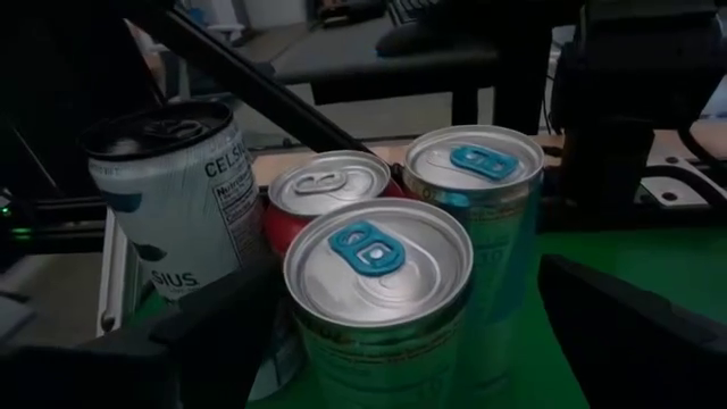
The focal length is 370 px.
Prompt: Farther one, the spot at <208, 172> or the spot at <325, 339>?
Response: spot at <208, 172>

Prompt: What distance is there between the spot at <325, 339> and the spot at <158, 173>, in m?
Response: 0.082

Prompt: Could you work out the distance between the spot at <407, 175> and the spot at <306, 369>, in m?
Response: 0.143

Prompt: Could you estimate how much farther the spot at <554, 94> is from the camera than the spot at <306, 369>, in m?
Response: 0.052

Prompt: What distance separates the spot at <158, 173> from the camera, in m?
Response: 0.123

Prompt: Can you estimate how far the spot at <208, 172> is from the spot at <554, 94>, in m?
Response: 0.249

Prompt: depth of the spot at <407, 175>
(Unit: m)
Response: 0.140

